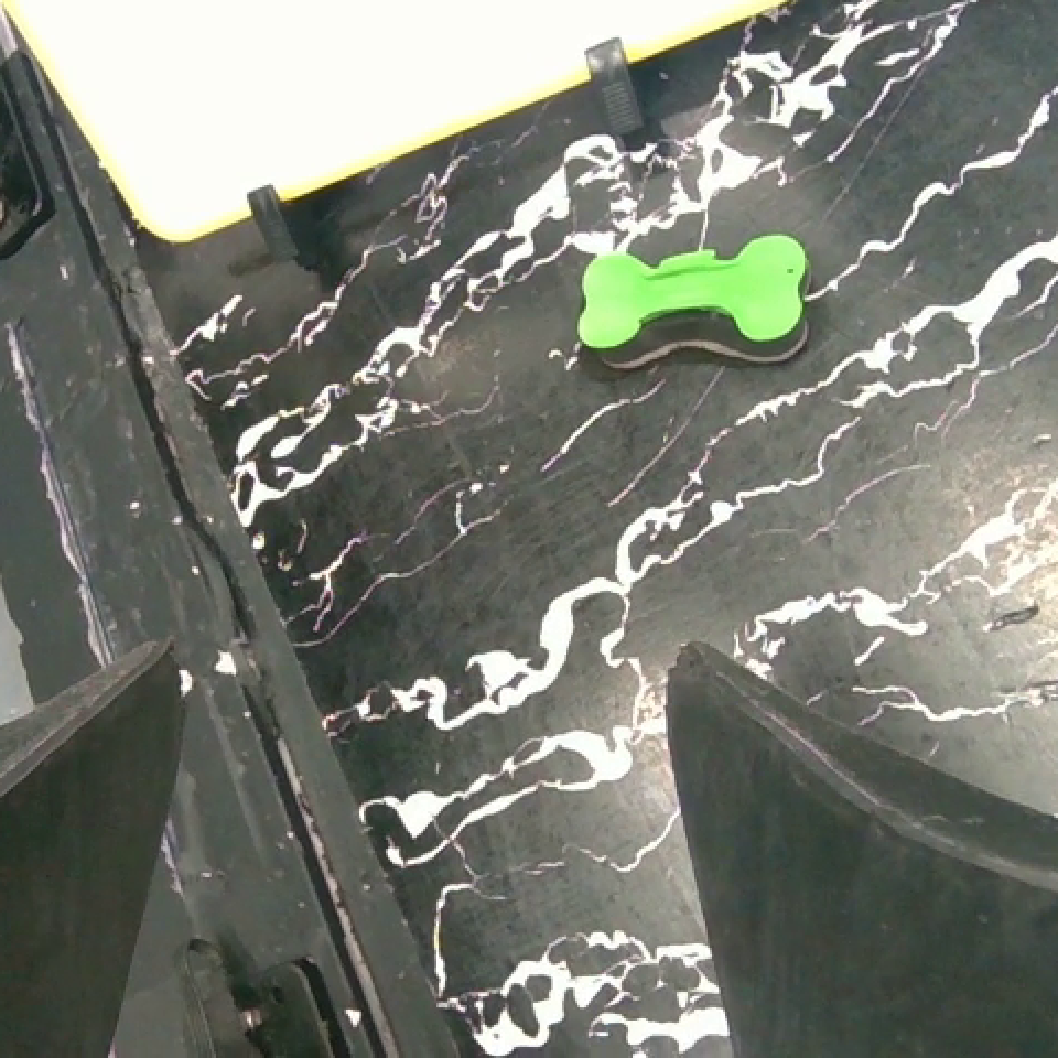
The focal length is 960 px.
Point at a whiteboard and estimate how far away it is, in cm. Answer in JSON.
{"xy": [236, 98], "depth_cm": 38.7}
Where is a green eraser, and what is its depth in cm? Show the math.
Position in the image: (748, 287)
Endpoints: (585, 296), (803, 287)
Apparent size = sqrt((803 - 585)^2 + (296 - 287)^2) = 218 px
True size ≈ 7.2 cm
Depth = focal length * true size / apparent size = 960 * 7.2 / 218 = 31.7 cm
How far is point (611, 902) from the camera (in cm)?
31.8
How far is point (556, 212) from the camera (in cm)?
36.8
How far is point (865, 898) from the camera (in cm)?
8.0
